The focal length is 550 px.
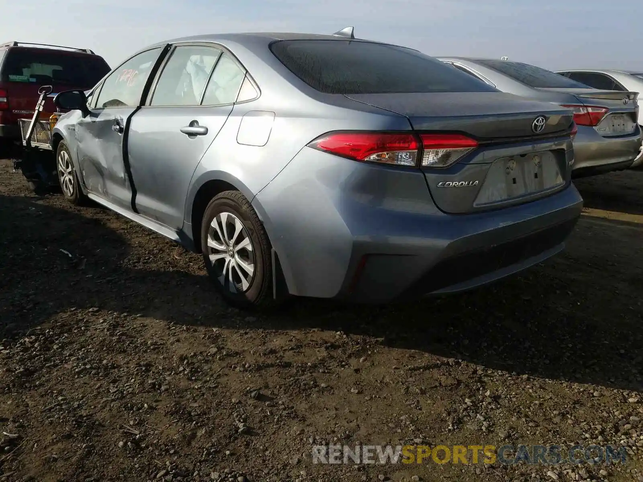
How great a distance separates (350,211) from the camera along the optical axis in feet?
7.73

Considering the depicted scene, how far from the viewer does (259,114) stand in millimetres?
2791

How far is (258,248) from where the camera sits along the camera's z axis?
9.29 ft

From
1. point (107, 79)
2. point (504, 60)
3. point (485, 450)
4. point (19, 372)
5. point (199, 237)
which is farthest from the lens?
point (504, 60)

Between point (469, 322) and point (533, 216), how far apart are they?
2.44 ft

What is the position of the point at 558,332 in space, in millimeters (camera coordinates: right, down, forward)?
(1286, 497, 3000)

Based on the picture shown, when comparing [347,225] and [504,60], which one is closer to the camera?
[347,225]

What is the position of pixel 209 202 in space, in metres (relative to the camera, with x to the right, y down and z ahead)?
(-0.65, -0.22, 3.19)

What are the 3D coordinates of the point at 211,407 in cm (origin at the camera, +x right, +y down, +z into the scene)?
(-46, 70, 233)

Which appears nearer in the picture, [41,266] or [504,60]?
[41,266]

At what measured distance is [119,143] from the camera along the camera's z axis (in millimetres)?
3938

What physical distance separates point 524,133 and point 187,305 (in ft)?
6.78

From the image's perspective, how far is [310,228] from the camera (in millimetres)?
2490

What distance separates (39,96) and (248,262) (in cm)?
616

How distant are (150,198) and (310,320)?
144cm

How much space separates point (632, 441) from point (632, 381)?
490mm

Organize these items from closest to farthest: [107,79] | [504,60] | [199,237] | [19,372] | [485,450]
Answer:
[485,450] < [19,372] < [199,237] < [107,79] < [504,60]

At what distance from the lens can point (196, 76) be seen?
3.39 m

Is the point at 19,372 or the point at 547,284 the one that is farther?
the point at 547,284

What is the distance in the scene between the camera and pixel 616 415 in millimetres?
2316

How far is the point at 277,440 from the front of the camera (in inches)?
84.4

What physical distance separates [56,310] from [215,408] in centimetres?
141

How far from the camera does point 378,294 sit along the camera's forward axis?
251cm
